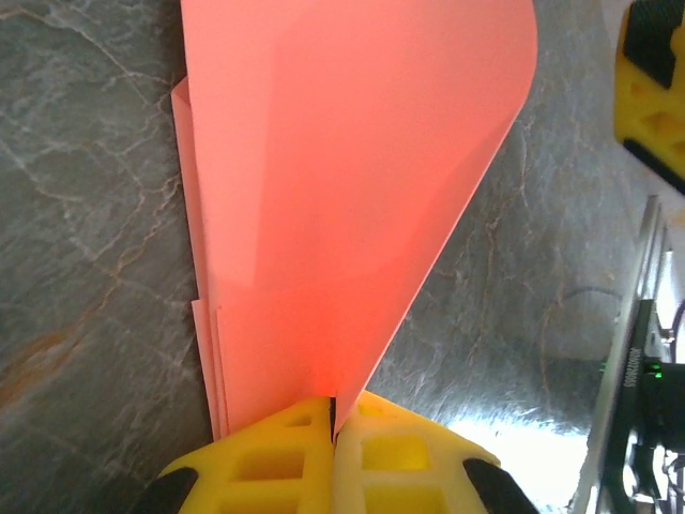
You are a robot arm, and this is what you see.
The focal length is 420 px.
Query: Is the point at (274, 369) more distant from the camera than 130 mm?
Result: no
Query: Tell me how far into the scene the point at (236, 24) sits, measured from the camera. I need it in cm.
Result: 9.6 cm
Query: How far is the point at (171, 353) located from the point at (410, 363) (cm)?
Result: 7.5 cm
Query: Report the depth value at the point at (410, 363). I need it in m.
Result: 0.128 m
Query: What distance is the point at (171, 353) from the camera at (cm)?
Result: 7.8 cm
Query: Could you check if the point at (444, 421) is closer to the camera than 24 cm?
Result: yes
